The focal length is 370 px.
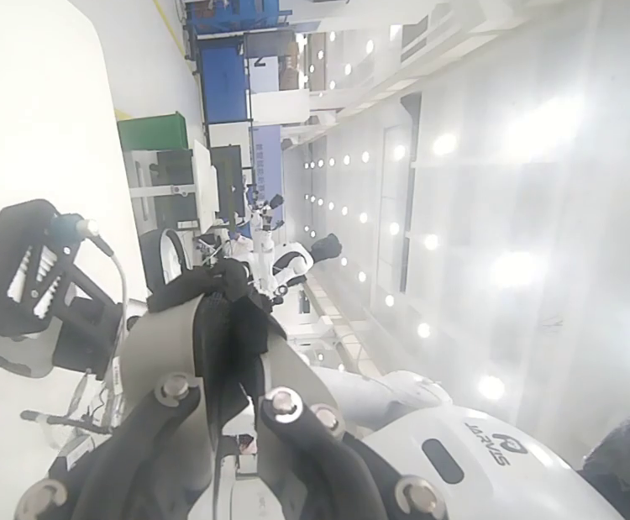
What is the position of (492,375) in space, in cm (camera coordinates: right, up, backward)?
(222.3, -156.3, -528.8)

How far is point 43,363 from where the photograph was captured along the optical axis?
0.700ft

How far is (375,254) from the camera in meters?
7.428

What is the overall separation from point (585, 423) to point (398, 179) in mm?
4197

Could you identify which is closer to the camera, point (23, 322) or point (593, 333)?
point (23, 322)

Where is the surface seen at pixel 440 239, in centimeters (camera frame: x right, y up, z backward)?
(175.0, 22.8, -612.4)

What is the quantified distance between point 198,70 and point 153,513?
672.0cm

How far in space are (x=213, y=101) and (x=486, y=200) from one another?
4172mm

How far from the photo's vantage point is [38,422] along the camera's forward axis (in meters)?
0.368

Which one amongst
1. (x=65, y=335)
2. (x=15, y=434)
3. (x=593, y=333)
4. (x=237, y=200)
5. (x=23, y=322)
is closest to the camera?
(x=23, y=322)

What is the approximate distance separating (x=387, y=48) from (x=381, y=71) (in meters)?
0.312

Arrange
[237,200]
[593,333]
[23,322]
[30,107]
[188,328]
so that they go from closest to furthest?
1. [188,328]
2. [23,322]
3. [30,107]
4. [237,200]
5. [593,333]

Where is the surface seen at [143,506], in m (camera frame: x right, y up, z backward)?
(-0.034, -0.049, -0.063)

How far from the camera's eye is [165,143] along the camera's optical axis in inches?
93.61

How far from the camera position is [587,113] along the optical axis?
4650mm

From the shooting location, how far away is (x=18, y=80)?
431 millimetres

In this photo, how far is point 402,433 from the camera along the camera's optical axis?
0.518 m

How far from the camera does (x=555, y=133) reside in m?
4.883

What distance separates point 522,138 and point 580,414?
3148 mm

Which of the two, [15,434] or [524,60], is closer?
[15,434]

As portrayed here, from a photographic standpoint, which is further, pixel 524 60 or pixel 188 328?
pixel 524 60

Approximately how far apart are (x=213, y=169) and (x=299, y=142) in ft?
15.027

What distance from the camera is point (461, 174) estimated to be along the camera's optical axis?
19.226 feet
